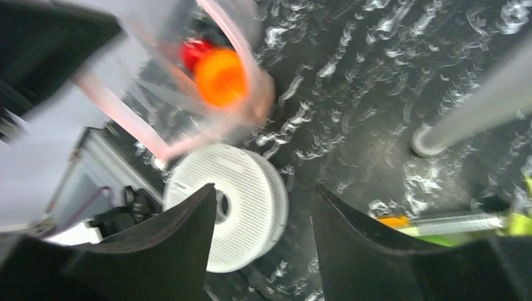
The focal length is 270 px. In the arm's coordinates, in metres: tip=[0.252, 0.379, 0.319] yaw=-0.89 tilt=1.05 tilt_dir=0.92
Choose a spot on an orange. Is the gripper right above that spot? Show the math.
Orange: pixel (219, 76)
Where the gripper would land: (337, 188)
Gap right in the picture: about -0.126 m
Gap up in the picture: about 0.148 m
Picture right, in the arm's axes = (cos(yaw), sin(yaw)) = (cos(-0.89), sin(-0.89)) = (0.629, -0.777)
Picture up, in the arm's axes = (-sin(yaw), cos(yaw)) = (0.777, 0.629)
Move = gap right * picture right + gap up * picture up = -0.126 * (0.629, -0.777) + 0.148 * (0.777, 0.629) = (0.036, 0.191) m
Goal = tip + move = (0.252, 0.379) + (0.036, 0.191) = (0.288, 0.570) m
Length of the move = sqrt(0.036^2 + 0.191^2) = 0.194 m
Lined up (within 0.02 m)? 0.194 >= 0.02, so no
